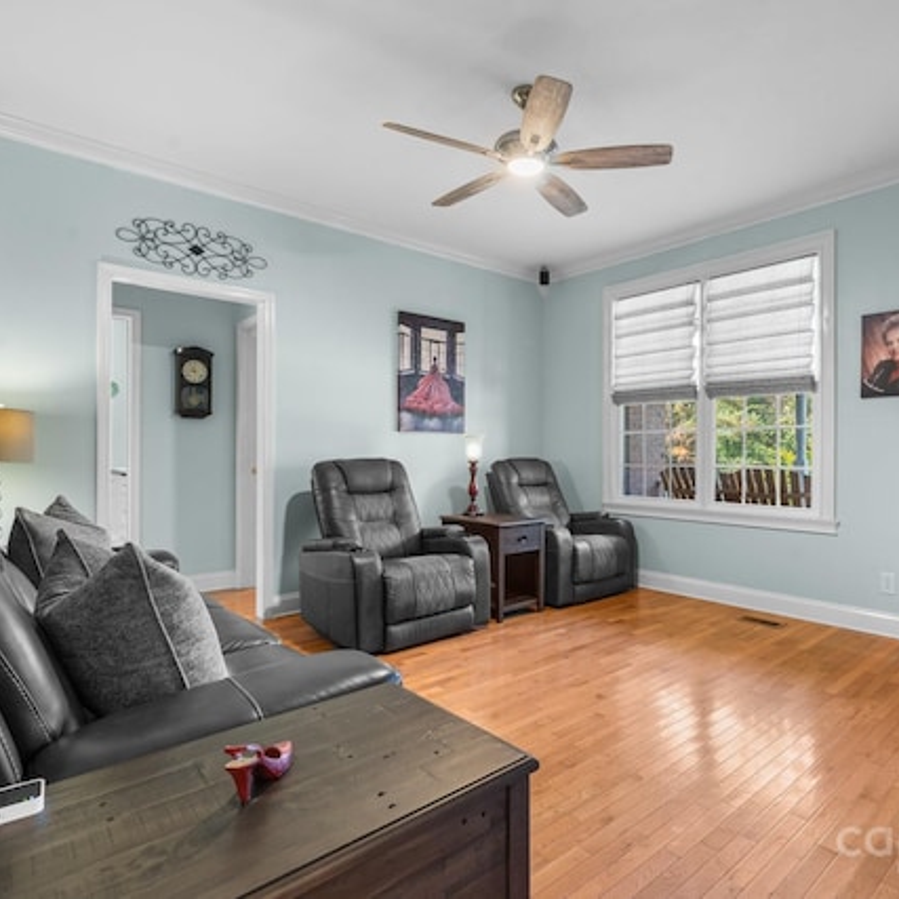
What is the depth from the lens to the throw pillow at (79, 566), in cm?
150.6
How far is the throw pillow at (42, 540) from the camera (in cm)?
187.4
